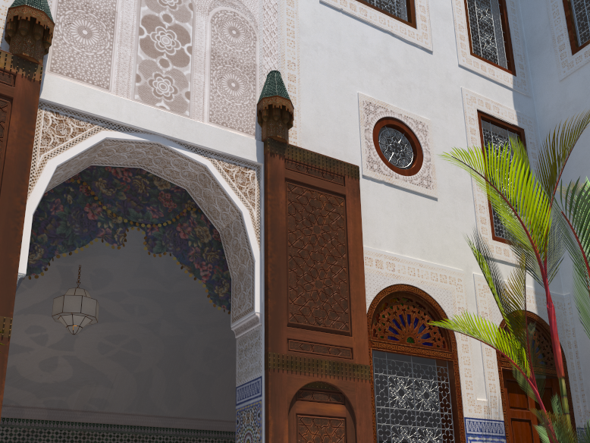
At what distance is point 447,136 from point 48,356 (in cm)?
318

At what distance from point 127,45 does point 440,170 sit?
1.98 m

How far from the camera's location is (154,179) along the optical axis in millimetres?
3426

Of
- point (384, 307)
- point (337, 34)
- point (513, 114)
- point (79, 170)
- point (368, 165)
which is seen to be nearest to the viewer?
point (79, 170)

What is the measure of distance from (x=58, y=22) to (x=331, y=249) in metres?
1.63

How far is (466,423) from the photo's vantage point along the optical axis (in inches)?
138

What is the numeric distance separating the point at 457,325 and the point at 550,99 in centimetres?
254

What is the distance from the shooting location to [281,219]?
10.9 feet

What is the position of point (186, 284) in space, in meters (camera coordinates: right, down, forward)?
(-0.91, 0.53, 5.58)

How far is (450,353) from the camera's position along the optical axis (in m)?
3.65

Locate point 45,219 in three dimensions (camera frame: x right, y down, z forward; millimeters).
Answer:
(-1124, -4, 3060)

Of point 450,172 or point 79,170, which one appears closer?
point 79,170

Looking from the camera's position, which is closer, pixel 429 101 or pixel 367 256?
pixel 367 256

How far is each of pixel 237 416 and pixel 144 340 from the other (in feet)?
7.44

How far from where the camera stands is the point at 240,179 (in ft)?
11.0

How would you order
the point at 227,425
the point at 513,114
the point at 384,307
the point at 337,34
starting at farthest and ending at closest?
1. the point at 227,425
2. the point at 513,114
3. the point at 337,34
4. the point at 384,307

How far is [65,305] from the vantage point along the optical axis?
402 centimetres

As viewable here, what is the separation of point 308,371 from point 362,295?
55 cm

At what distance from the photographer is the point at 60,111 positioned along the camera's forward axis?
9.84ft

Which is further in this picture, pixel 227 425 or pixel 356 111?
pixel 227 425

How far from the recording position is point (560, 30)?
5011 mm

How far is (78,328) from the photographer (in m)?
4.06

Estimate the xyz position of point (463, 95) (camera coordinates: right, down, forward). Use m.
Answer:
(1.14, -0.83, 4.62)
